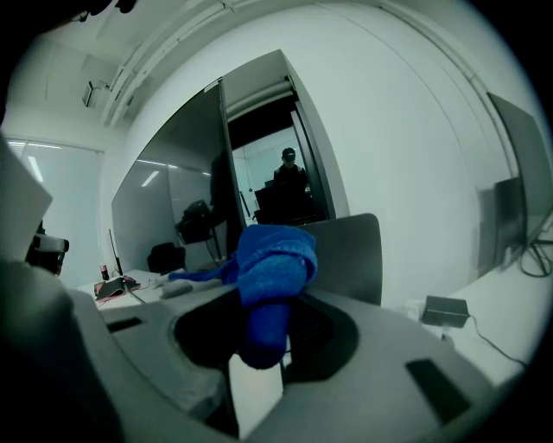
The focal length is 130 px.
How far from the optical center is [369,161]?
0.265 meters

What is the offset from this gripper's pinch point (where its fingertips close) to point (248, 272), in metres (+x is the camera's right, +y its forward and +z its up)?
(-0.009, -0.018, 0.015)

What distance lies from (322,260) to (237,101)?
2.883ft

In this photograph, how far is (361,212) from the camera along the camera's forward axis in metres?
0.276

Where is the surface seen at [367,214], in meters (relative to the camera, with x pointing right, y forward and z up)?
(0.177, 0.207, 0.010)

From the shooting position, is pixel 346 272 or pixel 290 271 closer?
pixel 290 271

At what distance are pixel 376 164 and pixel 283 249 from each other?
0.342 m

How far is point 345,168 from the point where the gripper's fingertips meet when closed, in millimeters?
317

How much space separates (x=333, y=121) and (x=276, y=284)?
1.338ft

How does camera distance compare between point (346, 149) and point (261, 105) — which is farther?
point (261, 105)

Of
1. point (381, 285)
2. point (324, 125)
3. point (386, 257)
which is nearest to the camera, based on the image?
point (381, 285)

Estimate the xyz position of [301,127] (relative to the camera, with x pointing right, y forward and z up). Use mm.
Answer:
(151, 565, 460)

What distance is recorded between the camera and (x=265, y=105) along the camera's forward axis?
1.880 ft

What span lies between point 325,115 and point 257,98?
50.1 centimetres

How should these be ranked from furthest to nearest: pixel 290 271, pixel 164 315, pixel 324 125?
pixel 324 125 > pixel 290 271 > pixel 164 315

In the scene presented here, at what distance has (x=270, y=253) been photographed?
9.4 centimetres

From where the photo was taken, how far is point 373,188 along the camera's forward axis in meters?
0.265

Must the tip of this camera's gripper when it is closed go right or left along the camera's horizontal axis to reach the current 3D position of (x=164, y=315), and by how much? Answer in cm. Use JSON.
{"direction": "left", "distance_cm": 5.0}

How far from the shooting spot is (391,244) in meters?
0.252

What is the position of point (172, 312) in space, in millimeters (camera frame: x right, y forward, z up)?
(-51, 50, -49)

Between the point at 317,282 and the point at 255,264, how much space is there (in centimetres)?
21.4

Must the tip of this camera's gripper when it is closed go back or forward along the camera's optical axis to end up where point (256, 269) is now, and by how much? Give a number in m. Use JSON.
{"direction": "back", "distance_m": 0.020}

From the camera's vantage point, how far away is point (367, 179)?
269 mm

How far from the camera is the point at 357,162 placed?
0.275 meters

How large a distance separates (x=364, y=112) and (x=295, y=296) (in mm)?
462

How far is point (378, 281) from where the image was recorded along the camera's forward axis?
0.670 feet

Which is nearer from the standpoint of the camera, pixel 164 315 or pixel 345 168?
pixel 164 315
